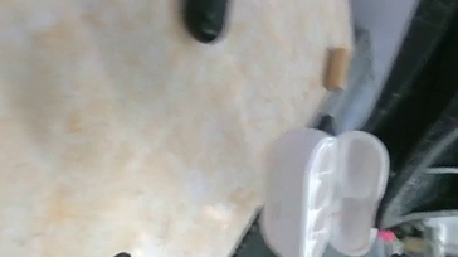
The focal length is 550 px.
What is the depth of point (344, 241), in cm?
24.6
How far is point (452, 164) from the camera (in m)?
0.260
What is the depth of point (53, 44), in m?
0.288
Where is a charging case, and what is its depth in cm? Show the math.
Pixel: (326, 182)
Opposite edges: (266, 191), (378, 206)
Size in pixels = sqrt((378 - 266)**2 + (206 - 191)**2) = 113 px
True size ~ 4.8 cm
Distance from the camera = focal length * true size / size in pixels = 550 * 4.8 / 113 = 23.4 cm
